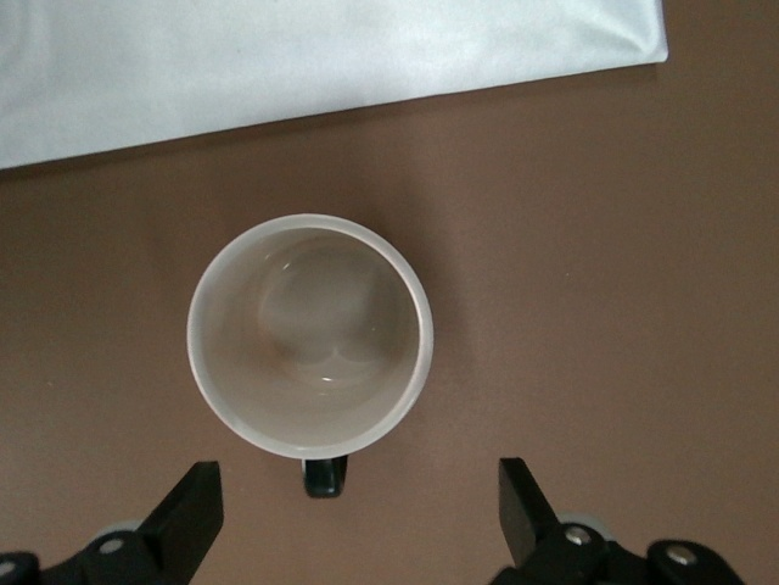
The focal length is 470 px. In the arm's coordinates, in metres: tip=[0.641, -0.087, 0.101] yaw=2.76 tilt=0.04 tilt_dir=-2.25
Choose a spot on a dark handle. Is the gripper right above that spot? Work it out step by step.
Dark handle: pixel (323, 474)
Going straight down, the gripper lands at: (364, 438)
Gap right in the image ≈ -0.020 m
Gap up in the image ≈ -0.023 m
Image right, in the arm's axes = (cos(yaw), sin(yaw)) = (cos(2.76), sin(2.76)) = (-0.928, 0.372)
Image up, in the arm's axes = (-sin(yaw), cos(yaw)) = (-0.372, -0.928)
Move = gap right × image right + gap up × image up = -0.020 × (-0.928, 0.372) + (-0.023) × (-0.372, -0.928) = (0.027, 0.014) m
New position = tip + move = (0.641, -0.087) + (0.027, 0.014) = (0.668, -0.073) m
Length of the move = √(0.027² + 0.014²) = 0.030 m
Lined up (within 0.02 m)? 0.030 ≥ 0.02, so no
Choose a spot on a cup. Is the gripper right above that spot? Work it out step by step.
Cup: pixel (309, 326)
Going straight down, the gripper lands at: (364, 438)
Gap right in the image ≈ -0.033 m
Gap up in the image ≈ 0.034 m
Image right, in the arm's axes = (cos(yaw), sin(yaw)) = (cos(2.76), sin(2.76)) = (-0.928, 0.372)
Image up, in the arm's axes = (-sin(yaw), cos(yaw)) = (-0.372, -0.928)
Move = gap right × image right + gap up × image up = -0.033 × (-0.928, 0.372) + 0.034 × (-0.372, -0.928) = (0.018, -0.044) m
New position = tip + move = (0.641, -0.087) + (0.018, -0.044) = (0.659, -0.131) m
Length of the move = √(0.018² + (-0.044)²) = 0.048 m
Lined up (within 0.02 m)? 0.048 ≥ 0.02, so no
